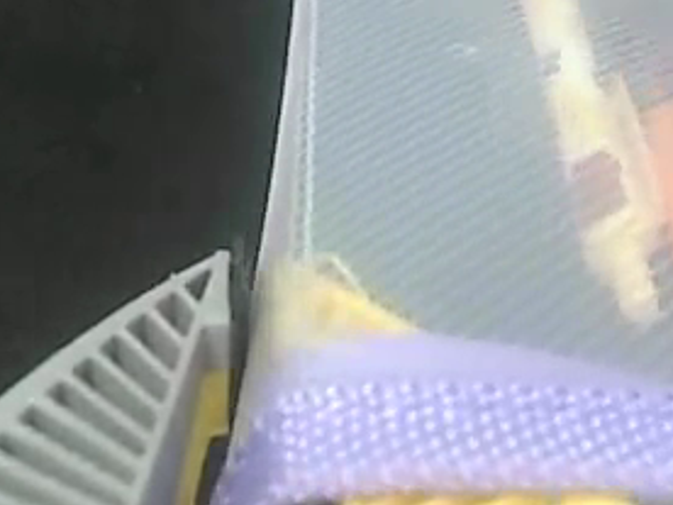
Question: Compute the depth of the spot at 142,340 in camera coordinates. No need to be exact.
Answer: 12 cm

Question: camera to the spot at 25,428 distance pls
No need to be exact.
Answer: 11 cm

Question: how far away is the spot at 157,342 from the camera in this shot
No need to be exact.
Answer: 12 cm

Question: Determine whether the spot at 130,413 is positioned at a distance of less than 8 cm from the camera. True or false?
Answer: False

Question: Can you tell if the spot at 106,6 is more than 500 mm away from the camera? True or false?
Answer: False

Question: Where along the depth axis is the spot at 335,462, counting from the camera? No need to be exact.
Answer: 10 cm

